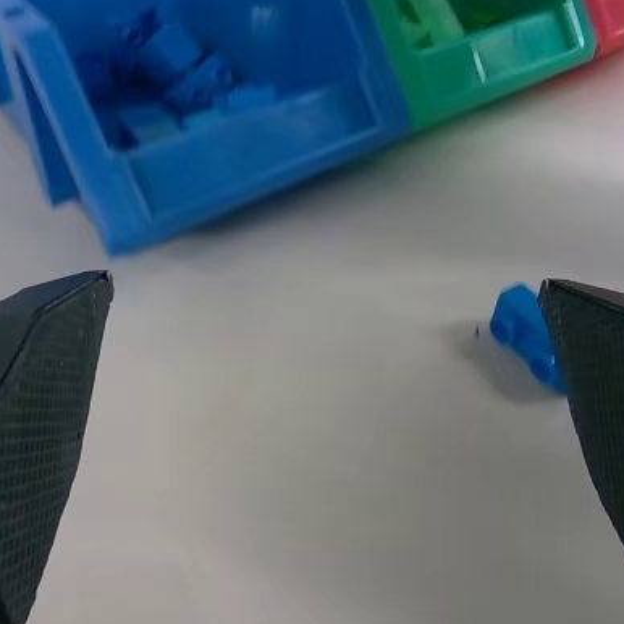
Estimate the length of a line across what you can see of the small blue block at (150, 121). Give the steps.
Physical size ≈ 2.3 cm
Edge pixels: (122, 129), (172, 116)
Size in the image = √((172 - 122)² + (129 - 116)²) = 52 px
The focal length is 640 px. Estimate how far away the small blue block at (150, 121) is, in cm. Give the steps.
Depth = focal length · physical size / size in the image = 640 · 2.3 / 52 = 28.3 cm
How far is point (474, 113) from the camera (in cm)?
30.9
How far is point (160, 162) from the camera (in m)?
0.202
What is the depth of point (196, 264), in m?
0.227
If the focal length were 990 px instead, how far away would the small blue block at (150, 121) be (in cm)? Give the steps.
Depth = focal length · physical size / size in the image = 990 · 2.3 / 52 = 43.8 cm
